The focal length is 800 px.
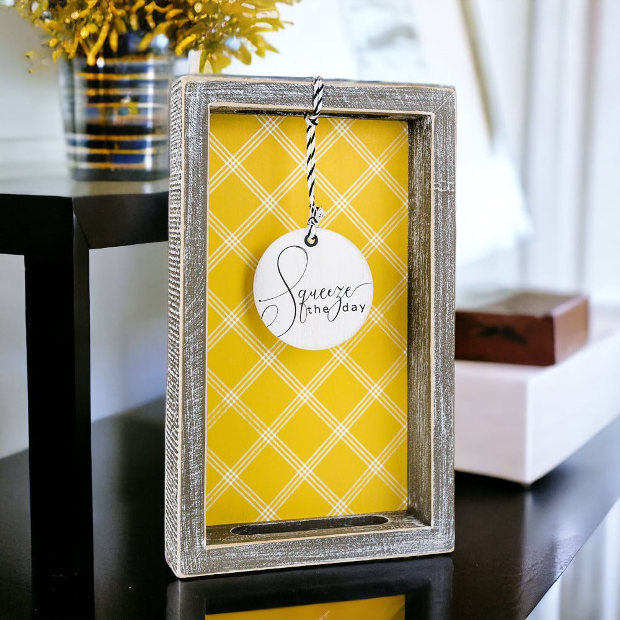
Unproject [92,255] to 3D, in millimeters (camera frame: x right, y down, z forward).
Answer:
(-247, -62, 902)

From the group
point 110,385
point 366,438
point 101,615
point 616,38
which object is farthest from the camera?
point 616,38

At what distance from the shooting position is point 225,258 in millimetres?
552

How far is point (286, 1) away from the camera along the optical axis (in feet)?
2.63

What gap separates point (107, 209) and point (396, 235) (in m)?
0.21

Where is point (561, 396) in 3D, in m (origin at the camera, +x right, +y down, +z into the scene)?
(0.24, 0.08, 0.77)

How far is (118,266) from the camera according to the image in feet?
3.08

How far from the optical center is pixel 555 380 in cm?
76

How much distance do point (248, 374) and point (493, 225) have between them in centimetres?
98

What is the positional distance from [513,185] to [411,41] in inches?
13.0

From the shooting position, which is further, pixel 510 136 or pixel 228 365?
pixel 510 136

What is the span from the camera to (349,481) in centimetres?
60

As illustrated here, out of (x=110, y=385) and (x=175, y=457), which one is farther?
(x=110, y=385)

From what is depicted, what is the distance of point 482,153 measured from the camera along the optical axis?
1.47 meters

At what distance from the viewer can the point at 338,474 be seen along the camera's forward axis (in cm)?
60

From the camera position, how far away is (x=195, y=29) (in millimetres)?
766

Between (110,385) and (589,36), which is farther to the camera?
(589,36)

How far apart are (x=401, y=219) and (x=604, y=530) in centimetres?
31

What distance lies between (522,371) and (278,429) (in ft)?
0.90

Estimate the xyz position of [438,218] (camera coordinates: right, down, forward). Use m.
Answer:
(0.09, -0.07, 0.57)

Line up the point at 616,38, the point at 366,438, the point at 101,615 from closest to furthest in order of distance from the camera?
the point at 101,615
the point at 366,438
the point at 616,38

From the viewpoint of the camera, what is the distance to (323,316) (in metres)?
0.54

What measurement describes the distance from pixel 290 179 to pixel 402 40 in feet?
2.84
